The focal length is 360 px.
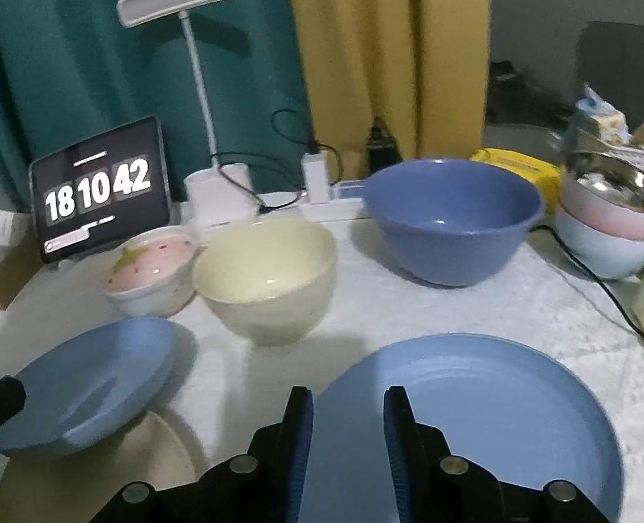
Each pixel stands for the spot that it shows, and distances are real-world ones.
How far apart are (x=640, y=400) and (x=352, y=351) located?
0.236 meters

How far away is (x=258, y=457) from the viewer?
0.078 metres

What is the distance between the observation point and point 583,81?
545 mm

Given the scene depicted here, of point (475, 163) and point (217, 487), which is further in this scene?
point (475, 163)

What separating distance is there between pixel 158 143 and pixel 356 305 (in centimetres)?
38.5

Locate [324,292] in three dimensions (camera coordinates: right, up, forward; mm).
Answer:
(2, -24, 271)

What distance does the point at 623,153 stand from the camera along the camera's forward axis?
1.009ft

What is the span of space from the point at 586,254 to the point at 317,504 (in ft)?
1.002

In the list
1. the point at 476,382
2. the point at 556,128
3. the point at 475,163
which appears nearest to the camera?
the point at 476,382

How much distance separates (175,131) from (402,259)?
1.288 ft

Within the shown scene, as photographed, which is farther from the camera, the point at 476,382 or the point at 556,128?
the point at 556,128

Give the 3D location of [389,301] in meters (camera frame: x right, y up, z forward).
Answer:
(0.060, -0.035, 0.316)

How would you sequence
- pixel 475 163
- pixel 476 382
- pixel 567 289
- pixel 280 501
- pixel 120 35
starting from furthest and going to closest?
pixel 120 35 > pixel 475 163 > pixel 567 289 > pixel 476 382 > pixel 280 501

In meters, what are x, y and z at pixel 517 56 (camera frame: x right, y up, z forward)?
(0.364, 0.412, 0.539)

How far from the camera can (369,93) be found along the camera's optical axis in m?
0.443

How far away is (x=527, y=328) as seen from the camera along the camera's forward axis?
0.260m

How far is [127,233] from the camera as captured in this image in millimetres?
477

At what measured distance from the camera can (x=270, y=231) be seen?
33.3 centimetres

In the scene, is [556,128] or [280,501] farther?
[556,128]

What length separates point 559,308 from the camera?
10.64 inches

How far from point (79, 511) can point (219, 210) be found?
0.396 meters

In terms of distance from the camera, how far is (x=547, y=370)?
0.195 metres

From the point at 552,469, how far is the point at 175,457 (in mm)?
237
